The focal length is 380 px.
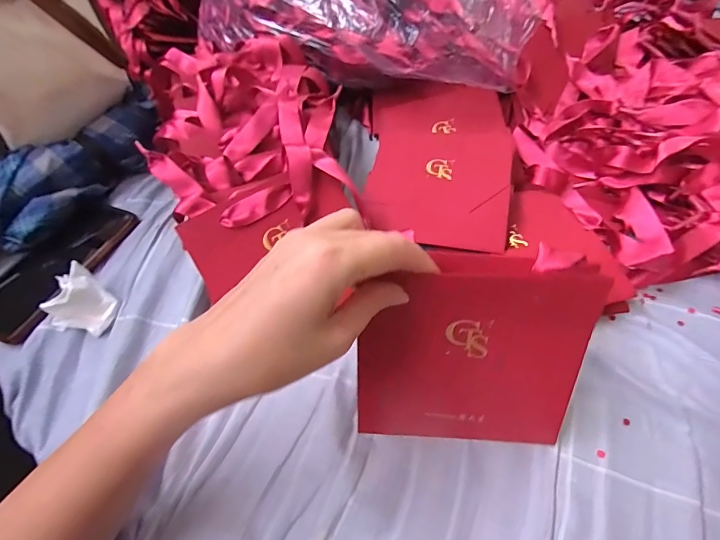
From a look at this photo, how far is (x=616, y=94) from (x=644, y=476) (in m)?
0.400

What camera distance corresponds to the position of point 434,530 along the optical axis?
0.797 feet

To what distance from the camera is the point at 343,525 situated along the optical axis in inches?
9.61

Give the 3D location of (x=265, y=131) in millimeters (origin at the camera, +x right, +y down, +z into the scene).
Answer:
(-94, -137, 376)

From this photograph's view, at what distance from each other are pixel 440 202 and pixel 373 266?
21.2 cm

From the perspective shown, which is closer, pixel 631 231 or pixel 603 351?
pixel 603 351

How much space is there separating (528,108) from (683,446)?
1.237 ft

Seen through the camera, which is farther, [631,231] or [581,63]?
[581,63]

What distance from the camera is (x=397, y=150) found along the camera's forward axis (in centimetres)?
41.9

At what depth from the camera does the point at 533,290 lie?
0.213m

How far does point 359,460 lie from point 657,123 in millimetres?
441

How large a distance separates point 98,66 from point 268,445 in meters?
0.447

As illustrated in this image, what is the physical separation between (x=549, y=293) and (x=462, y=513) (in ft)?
0.508

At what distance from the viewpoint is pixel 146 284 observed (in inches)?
14.57

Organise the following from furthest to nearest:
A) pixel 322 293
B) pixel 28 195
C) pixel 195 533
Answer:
pixel 28 195
pixel 195 533
pixel 322 293

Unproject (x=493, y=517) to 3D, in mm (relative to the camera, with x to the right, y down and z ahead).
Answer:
(87, 160, 246)

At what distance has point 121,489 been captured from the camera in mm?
183

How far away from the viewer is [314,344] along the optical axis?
0.174 meters

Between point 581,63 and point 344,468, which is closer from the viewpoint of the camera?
point 344,468

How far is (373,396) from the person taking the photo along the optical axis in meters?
0.267

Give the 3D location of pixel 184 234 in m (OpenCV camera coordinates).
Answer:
(-0.144, -0.029, 0.311)

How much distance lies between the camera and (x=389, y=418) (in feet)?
0.892

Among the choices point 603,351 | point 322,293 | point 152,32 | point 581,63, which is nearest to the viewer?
point 322,293
